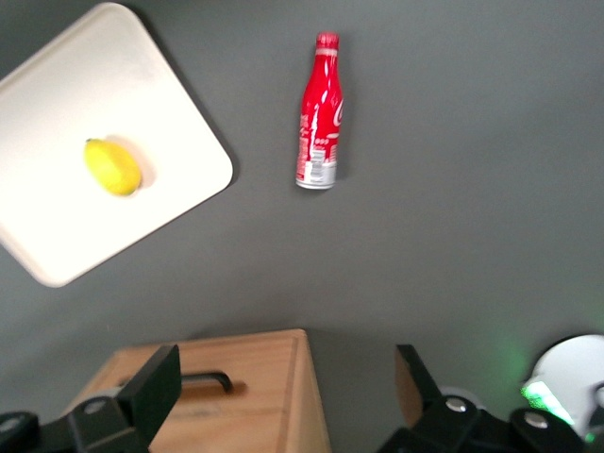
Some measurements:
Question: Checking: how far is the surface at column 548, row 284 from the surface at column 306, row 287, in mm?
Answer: Around 375 mm, point to point.

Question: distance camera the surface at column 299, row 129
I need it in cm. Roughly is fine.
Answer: Approximately 49 cm.

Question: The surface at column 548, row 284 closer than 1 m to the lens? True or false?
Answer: True

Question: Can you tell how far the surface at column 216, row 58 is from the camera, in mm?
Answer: Close to 464 mm.

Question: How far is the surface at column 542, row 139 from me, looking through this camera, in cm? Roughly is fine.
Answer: It's 49 cm away.

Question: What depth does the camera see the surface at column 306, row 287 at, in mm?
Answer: Its depth is about 564 mm.

